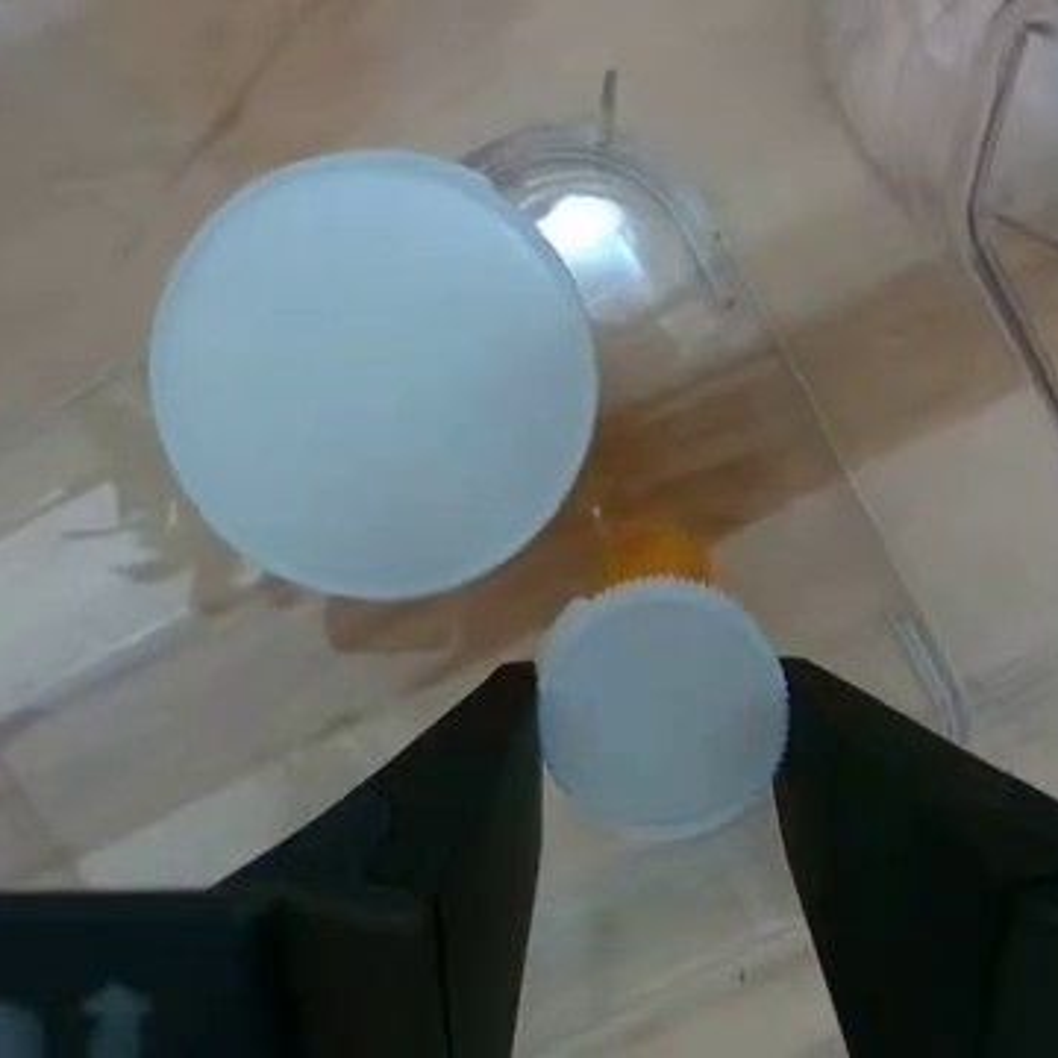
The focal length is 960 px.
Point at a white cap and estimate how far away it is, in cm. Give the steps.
Pixel: (662, 715)
Endpoints: (662, 580), (662, 836)
Size in pixels = 836 - 580 = 256 px
Real size ~ 2.7 cm
Depth = focal length * real size / size in pixels = 960 * 2.7 / 256 = 10.1 cm
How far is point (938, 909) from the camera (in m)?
0.065
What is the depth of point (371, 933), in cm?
4.8
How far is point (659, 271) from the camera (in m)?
0.162
